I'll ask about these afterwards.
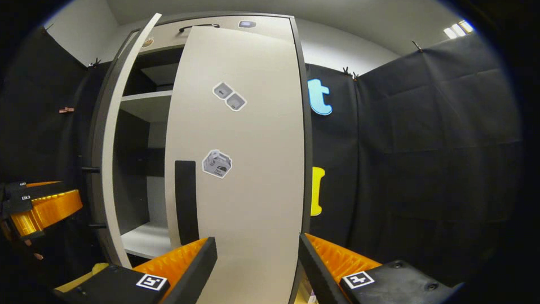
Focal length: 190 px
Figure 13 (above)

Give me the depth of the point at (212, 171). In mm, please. The point at (212, 171) lies at roughly 289 mm from the camera.
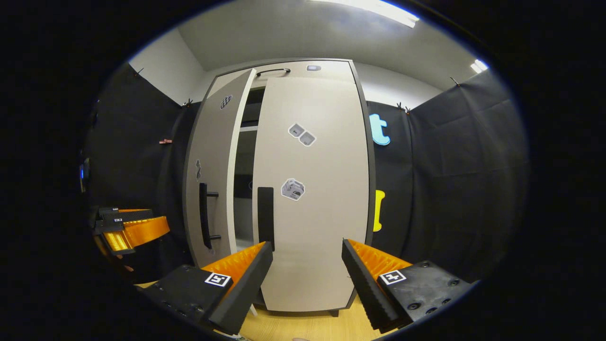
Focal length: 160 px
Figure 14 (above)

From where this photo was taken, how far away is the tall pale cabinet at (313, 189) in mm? From the viewpoint of this photo, the tall pale cabinet at (313, 189) is 308 mm away.
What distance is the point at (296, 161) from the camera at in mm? The range from the camera to the point at (296, 161) is 318 mm.
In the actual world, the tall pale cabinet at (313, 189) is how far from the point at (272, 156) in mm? Going straight from the tall pale cabinet at (313, 189) to the point at (272, 156) covers 118 mm.
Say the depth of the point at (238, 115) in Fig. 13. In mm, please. The depth of the point at (238, 115) in Fig. 13 is 310 mm.
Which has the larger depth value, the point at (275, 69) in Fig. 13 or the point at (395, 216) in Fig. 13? From the camera's viewpoint, the farther of the point at (275, 69) in Fig. 13 and the point at (395, 216) in Fig. 13 is the point at (395, 216) in Fig. 13.
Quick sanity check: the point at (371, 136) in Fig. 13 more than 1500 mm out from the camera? No.
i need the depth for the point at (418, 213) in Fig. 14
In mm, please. Seen from the camera, the point at (418, 213) in Fig. 14 lies at a depth of 828 mm.
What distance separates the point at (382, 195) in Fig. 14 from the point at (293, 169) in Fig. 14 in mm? From the point at (382, 195) in Fig. 14 to the point at (293, 169) in Fig. 14 it is 839 mm.
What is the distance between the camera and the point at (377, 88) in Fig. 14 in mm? The camera is separated from the point at (377, 88) in Fig. 14 by 1142 mm.
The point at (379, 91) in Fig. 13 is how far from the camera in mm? The image puts the point at (379, 91) in Fig. 13 at a depth of 985 mm.
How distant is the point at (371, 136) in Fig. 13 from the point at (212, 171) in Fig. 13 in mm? Straight-line distance, the point at (212, 171) in Fig. 13 to the point at (371, 136) in Fig. 13: 1081 mm.
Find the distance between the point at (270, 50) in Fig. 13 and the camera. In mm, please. The point at (270, 50) in Fig. 13 sits 350 mm from the camera.
